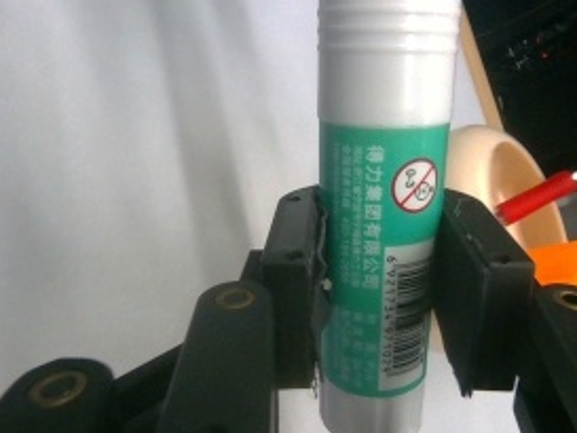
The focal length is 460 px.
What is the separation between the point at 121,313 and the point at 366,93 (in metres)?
0.135

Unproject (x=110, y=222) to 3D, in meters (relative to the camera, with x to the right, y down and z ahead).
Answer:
(-0.067, 0.002, 0.181)

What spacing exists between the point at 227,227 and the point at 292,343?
14.1cm

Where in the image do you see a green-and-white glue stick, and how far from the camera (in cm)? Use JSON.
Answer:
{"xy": [387, 161], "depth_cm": 8.1}

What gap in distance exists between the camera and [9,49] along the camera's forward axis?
0.572ft

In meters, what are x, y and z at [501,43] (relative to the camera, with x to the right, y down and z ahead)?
(0.705, -0.572, 1.436)

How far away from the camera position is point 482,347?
0.072 meters

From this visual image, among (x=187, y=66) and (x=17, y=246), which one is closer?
(x=17, y=246)

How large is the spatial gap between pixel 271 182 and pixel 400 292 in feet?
0.514

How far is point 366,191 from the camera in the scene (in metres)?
0.084

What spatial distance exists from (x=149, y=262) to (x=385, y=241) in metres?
0.125

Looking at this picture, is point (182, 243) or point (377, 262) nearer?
point (377, 262)

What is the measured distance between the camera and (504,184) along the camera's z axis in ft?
0.762

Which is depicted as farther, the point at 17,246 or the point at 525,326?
the point at 17,246

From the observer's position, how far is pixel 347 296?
0.301ft

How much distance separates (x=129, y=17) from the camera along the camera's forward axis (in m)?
0.210

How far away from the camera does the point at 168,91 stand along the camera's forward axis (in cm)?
21.3

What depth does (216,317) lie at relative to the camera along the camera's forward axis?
0.067 m
